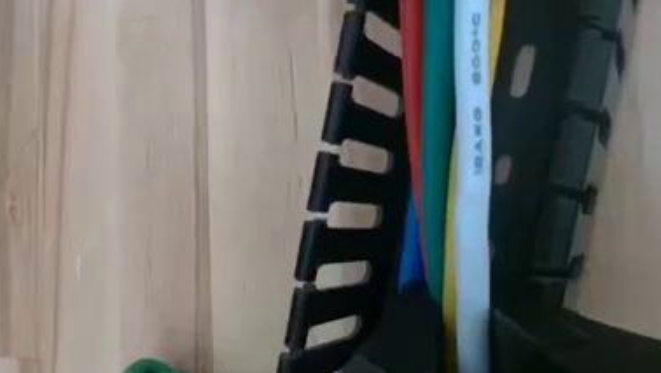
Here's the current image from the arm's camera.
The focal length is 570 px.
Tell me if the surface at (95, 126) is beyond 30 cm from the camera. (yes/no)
no
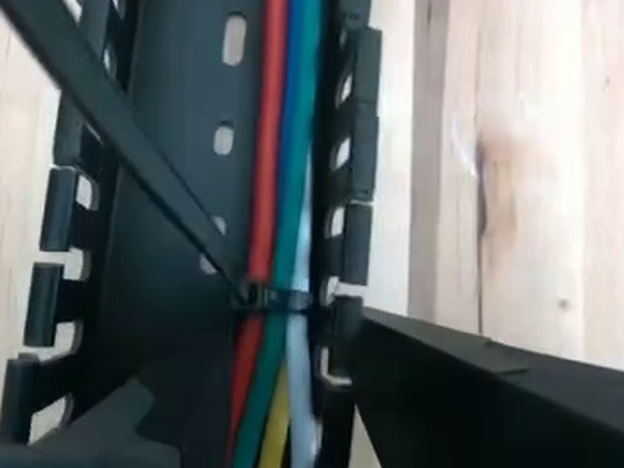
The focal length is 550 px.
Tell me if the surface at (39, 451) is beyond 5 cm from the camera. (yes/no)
no
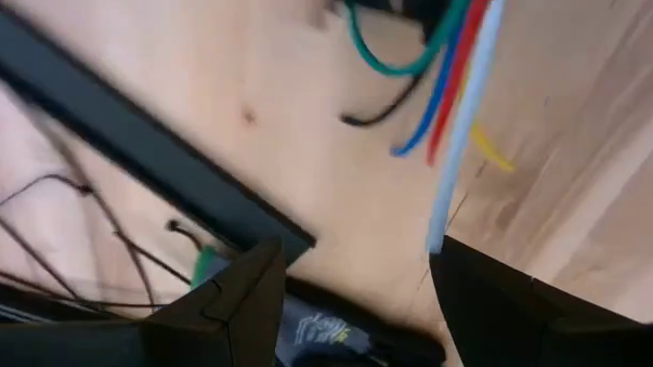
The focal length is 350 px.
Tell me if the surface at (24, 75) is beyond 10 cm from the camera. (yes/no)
yes
